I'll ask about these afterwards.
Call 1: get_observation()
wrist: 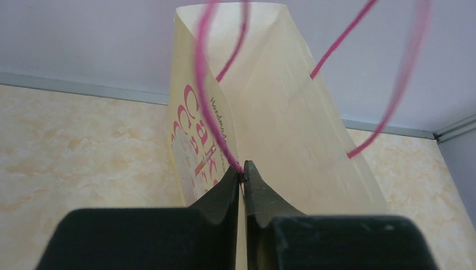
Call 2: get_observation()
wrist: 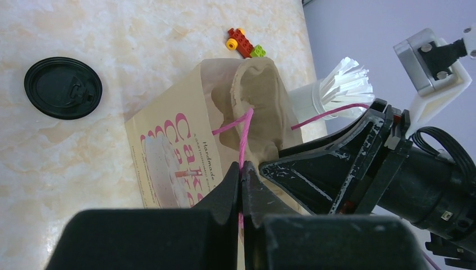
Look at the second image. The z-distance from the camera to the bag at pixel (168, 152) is thirty centimetres.
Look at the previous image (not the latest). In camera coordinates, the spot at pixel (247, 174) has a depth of twelve centimetres.
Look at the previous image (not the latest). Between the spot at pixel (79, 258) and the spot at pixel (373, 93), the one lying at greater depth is the spot at pixel (373, 93).
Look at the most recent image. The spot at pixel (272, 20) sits seventy-seven centimetres from the camera.
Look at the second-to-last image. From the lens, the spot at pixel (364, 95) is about fifty centimetres away.
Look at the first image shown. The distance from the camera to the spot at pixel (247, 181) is eleven centimetres.
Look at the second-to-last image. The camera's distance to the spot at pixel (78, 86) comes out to forty-two centimetres.
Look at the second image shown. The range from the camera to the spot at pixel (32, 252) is thirty-three centimetres.
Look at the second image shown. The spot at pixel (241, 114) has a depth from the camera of twenty-two centimetres.
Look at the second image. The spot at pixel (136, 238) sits three centimetres from the camera.
